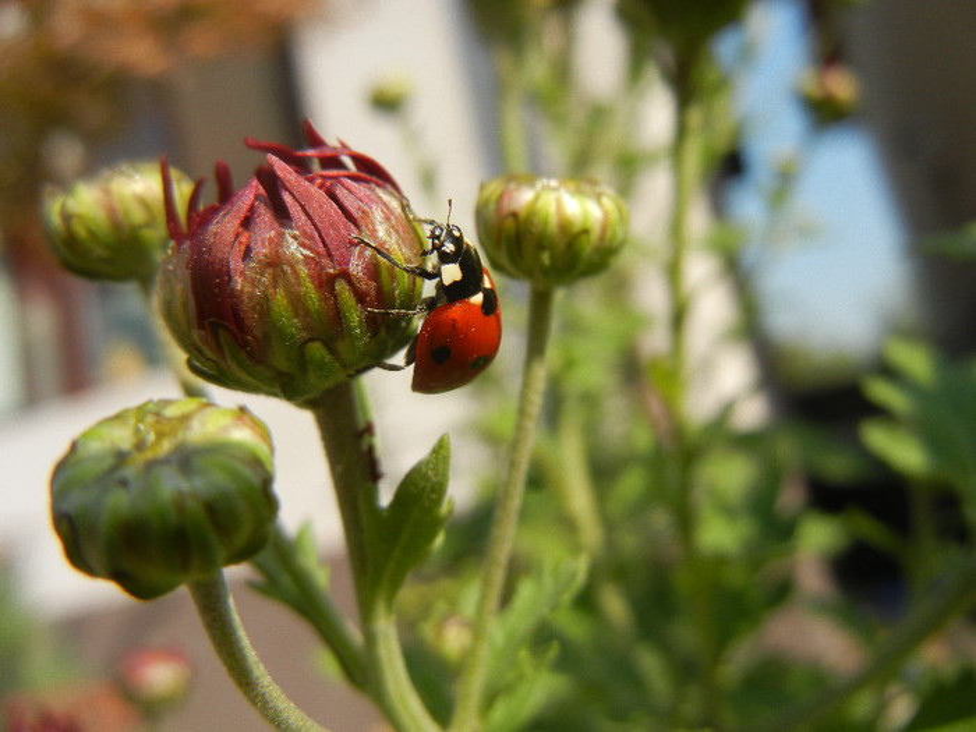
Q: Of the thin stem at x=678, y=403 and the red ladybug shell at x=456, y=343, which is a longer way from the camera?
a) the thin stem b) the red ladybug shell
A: a
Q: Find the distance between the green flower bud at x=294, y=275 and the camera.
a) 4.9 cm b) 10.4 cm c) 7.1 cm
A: a
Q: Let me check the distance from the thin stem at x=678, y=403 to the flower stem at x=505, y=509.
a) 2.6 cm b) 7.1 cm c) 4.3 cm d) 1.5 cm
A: a
